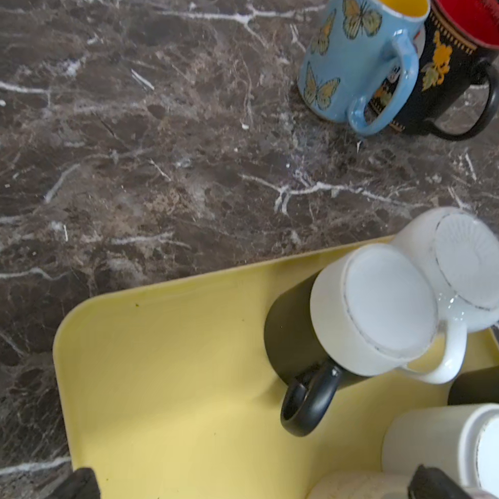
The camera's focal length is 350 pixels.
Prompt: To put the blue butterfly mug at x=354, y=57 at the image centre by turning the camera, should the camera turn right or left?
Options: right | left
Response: right

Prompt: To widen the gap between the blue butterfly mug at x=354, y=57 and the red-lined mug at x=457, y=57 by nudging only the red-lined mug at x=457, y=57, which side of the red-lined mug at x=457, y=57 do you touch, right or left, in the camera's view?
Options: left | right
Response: left

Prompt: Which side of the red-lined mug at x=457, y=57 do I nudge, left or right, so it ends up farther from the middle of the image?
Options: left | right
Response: left

